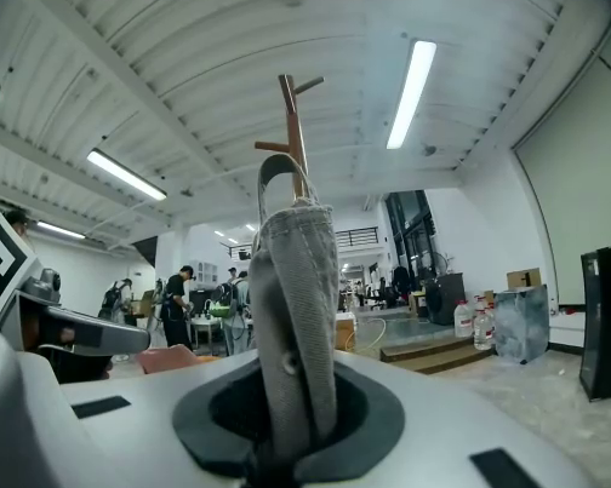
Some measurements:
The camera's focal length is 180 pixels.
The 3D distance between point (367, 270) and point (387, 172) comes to 5.6 meters.
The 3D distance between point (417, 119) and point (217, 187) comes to 3.5 meters.
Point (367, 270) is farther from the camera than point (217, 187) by 5.0 meters.
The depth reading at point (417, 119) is 2.1 meters.
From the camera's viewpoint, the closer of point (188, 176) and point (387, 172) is point (188, 176).
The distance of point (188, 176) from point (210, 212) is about 1.1 meters.
